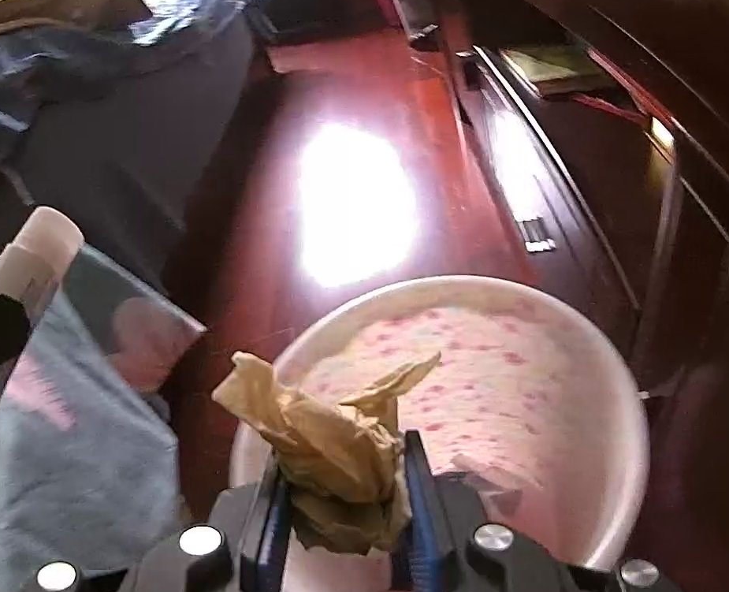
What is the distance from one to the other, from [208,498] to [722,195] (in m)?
0.779

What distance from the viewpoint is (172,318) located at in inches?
19.73

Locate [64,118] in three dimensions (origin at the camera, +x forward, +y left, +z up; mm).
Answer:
(658, 496, 304)

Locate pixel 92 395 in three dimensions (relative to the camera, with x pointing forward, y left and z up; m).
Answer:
(0.332, 0.213, -0.076)

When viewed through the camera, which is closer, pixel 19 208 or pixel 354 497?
pixel 354 497

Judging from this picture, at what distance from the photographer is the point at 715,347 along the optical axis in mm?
201

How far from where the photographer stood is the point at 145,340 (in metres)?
0.477

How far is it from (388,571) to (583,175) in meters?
0.423

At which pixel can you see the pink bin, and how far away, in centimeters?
(608, 471), 22.8 centimeters

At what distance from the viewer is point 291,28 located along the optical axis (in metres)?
2.353

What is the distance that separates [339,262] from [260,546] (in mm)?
964

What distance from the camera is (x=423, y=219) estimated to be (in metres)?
1.058

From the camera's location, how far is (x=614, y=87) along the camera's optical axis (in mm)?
547

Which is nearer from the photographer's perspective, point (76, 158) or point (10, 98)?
point (10, 98)

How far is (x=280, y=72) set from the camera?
80.51 inches

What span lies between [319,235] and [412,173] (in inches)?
11.50

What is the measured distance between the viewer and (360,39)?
2.085m
